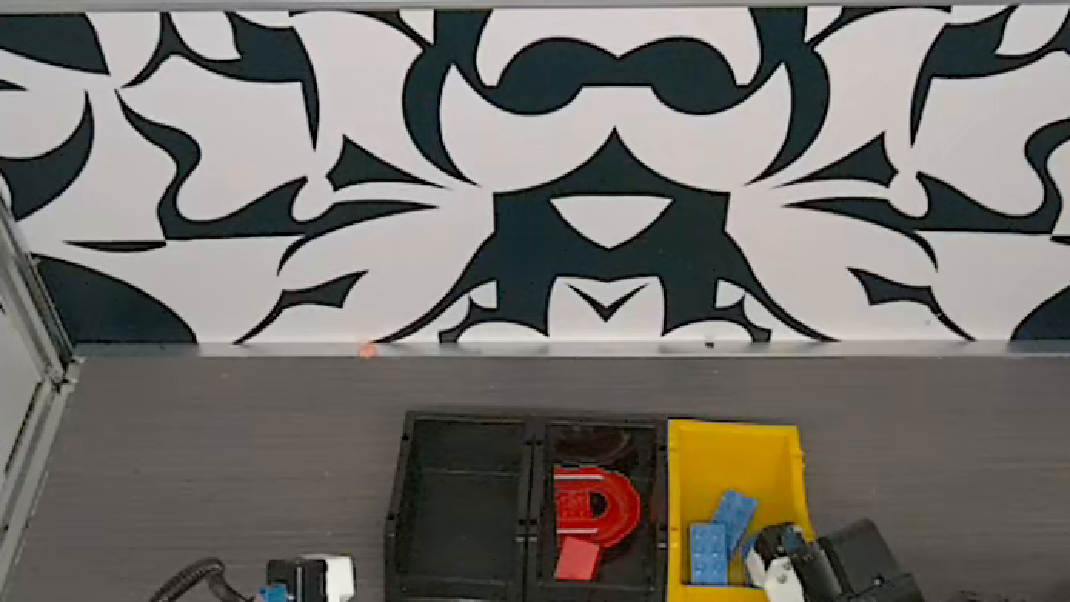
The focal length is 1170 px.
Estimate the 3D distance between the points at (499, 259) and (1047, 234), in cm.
56.1
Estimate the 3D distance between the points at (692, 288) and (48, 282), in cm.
67.4
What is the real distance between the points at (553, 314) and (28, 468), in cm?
56.8
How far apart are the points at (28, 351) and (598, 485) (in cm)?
63.6
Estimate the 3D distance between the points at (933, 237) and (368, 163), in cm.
57.4
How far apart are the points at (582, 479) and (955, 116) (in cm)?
48.4
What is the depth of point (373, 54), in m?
1.024
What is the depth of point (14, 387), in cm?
125.2
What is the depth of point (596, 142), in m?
1.101
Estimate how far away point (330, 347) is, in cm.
128.6
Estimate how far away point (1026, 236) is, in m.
1.191
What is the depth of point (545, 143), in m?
1.100
